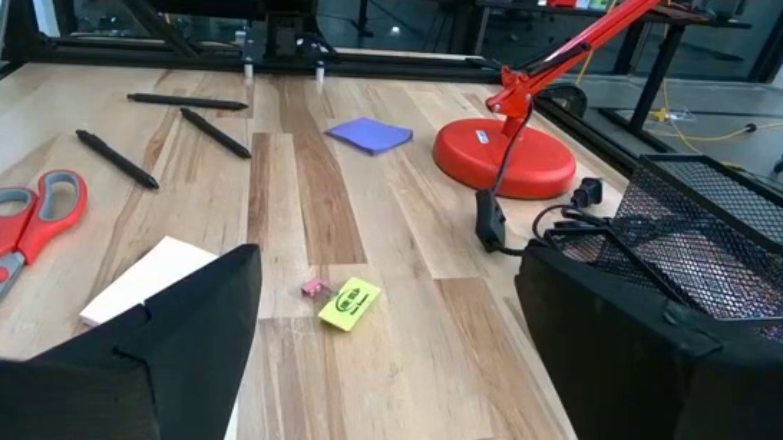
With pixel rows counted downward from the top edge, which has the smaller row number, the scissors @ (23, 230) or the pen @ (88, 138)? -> the pen
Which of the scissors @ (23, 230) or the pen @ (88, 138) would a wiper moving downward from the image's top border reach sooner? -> the pen
